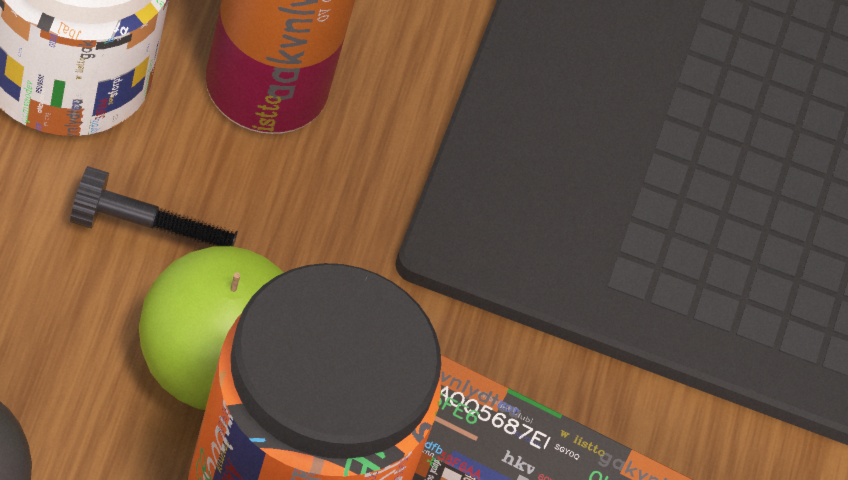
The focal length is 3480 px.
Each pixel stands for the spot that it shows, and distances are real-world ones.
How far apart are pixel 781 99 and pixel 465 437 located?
245mm

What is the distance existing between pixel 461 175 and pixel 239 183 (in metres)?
0.093

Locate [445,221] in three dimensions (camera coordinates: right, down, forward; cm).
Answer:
(0.9, -0.8, 144.7)

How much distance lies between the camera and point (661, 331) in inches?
56.56

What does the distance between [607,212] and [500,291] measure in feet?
0.211

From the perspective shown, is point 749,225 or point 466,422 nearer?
point 466,422

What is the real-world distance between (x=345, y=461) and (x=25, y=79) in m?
0.267

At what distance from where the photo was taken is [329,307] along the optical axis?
1.250m

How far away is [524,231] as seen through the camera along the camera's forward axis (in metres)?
1.451

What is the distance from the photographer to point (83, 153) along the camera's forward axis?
144.6 centimetres

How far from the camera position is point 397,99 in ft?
4.891

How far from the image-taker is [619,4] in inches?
60.06

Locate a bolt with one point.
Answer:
(138,212)

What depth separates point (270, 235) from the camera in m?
1.441

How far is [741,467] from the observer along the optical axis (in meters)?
1.422

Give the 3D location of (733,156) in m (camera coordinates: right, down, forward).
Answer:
(0.133, -0.036, 1.491)
